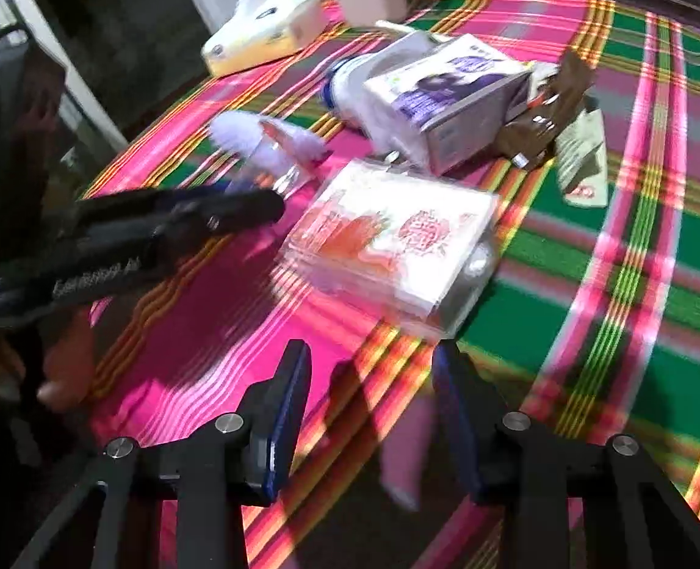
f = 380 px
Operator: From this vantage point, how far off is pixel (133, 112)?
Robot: 217.2 cm
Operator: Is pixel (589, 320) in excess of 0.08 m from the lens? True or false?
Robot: True
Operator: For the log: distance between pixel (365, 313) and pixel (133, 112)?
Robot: 283.1 cm
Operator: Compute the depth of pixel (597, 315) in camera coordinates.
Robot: 12.4 cm
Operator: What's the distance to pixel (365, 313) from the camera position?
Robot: 16.1 cm
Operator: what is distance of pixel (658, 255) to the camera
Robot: 12.3 cm
